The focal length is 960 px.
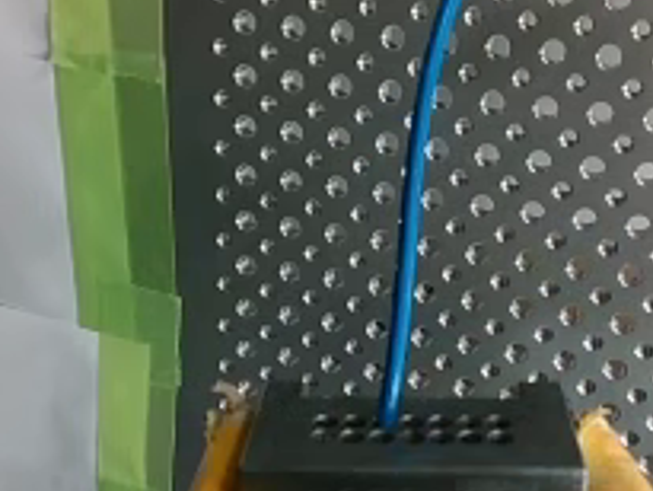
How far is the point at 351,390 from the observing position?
0.421m

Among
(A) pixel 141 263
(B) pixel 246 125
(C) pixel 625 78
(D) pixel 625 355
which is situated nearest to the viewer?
(C) pixel 625 78

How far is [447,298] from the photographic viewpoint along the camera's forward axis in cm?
39.2

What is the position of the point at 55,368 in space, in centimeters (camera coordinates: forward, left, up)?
(47.2, 13.0, -6.0)

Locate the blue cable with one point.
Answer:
(412,231)

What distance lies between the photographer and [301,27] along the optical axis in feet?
1.241

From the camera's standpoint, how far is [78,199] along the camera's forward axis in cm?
43.5

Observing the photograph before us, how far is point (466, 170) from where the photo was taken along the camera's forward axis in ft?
1.225

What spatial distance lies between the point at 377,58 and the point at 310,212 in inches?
2.74

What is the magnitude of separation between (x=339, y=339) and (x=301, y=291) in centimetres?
2.6

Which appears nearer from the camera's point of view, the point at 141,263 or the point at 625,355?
the point at 625,355

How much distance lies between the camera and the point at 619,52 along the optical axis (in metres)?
0.341

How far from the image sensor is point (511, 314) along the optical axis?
38.5 centimetres

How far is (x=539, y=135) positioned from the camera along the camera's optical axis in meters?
0.360

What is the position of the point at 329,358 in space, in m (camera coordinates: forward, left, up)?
(0.420, -0.001, -0.050)

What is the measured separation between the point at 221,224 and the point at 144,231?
3.7cm

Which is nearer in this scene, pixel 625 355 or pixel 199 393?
pixel 625 355

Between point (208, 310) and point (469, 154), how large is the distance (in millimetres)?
139
